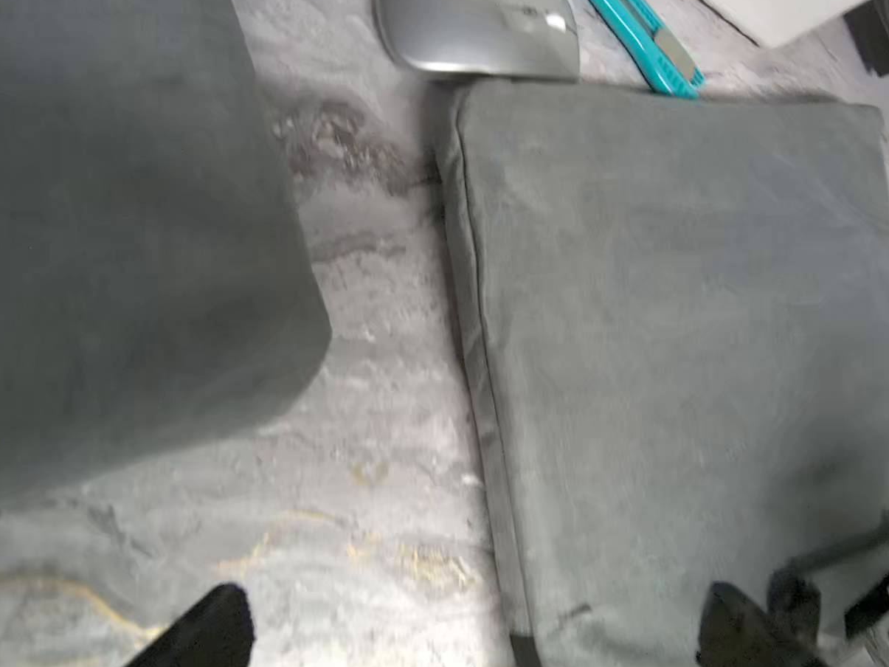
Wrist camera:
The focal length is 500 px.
Input: Give the fingertip-relative position of the teal cutter near (658, 52), gripper frame. Measure in cm. A rough figure will do. Say it as you would aloud.
Output: Right: eleven centimetres, up: ten centimetres and forward: twenty-eight centimetres
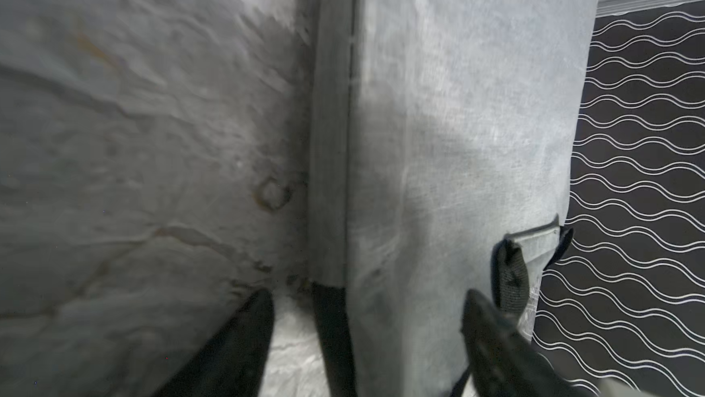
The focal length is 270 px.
Input: Give the fingertip-relative position of the grey fabric near (439, 166), gripper frame. Measure in cm. A rough figure will do. Say it as you would aloud.
Output: Right: three centimetres, up: three centimetres and forward: four centimetres
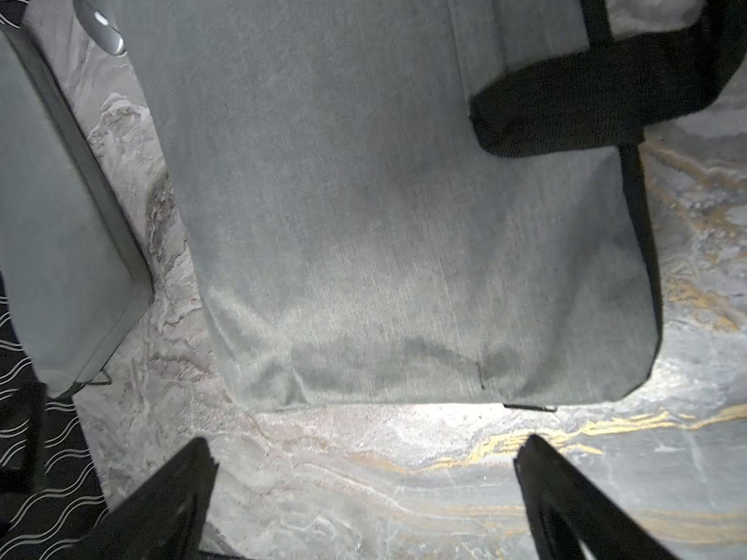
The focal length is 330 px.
Input: Give the fingertip-relative position of the black strap near (586, 99), gripper frame. Measure in cm. A rough figure will do. Say it as you would aloud.
Output: Right: eight centimetres, up: nine centimetres and forward: nine centimetres
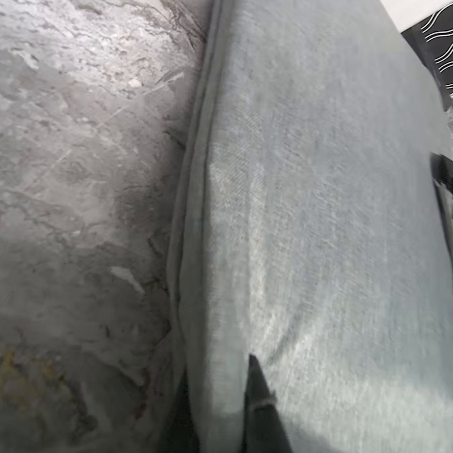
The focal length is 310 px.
Input: Give the fingertip-relative position of the grey fabric near (310, 264), gripper frame. Measure in cm. A rough figure will do. Say it as you would aloud.
Output: Right: three centimetres, up: two centimetres and forward: three centimetres
